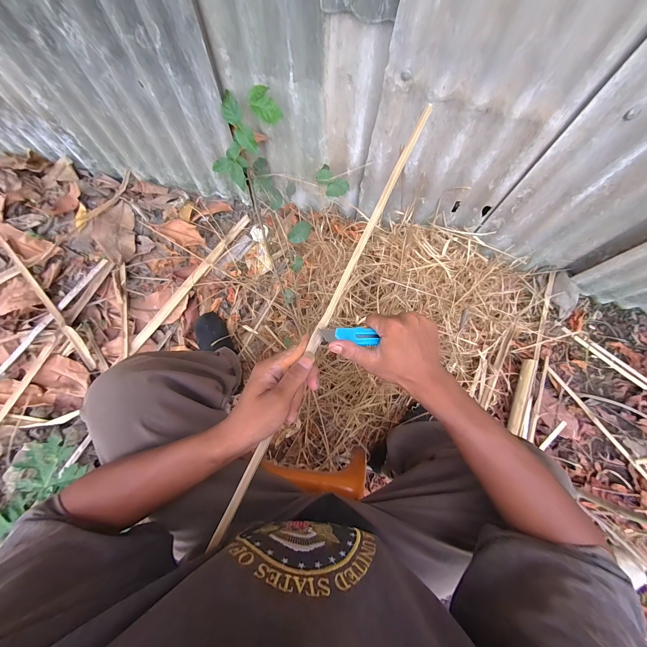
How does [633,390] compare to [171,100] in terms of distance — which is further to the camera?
[633,390]

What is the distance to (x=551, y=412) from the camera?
78.6 cm

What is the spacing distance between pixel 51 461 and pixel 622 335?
149.2 centimetres

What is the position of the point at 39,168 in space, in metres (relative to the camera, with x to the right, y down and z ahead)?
(-1.007, -0.549, 0.968)

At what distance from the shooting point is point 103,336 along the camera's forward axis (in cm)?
83.3

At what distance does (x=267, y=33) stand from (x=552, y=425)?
1152 mm

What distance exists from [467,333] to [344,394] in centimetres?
38.4

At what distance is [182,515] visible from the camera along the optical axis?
0.37m

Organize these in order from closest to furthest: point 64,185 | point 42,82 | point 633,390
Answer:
point 42,82, point 633,390, point 64,185

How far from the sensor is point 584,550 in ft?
0.87

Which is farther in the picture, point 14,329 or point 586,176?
point 14,329

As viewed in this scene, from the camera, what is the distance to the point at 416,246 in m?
0.75

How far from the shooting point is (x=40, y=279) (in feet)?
2.89

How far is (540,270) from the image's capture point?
2.729ft

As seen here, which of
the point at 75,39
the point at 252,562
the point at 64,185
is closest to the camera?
the point at 252,562

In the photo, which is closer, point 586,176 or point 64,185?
point 586,176

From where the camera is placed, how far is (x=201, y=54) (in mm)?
532

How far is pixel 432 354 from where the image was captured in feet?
1.08

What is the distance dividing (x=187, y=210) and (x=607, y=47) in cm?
99.8

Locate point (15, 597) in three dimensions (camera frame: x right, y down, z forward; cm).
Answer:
(-23.4, 20.8, 20.7)

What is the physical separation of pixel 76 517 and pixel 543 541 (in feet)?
1.58

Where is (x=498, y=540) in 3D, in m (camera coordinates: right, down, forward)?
(0.190, 0.235, 0.296)

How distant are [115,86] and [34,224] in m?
0.63
